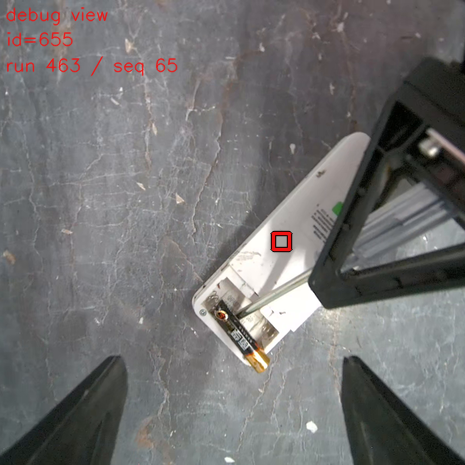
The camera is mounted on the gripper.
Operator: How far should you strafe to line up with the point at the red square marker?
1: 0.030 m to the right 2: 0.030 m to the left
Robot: 1
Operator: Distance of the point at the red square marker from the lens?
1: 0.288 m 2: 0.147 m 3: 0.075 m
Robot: 2
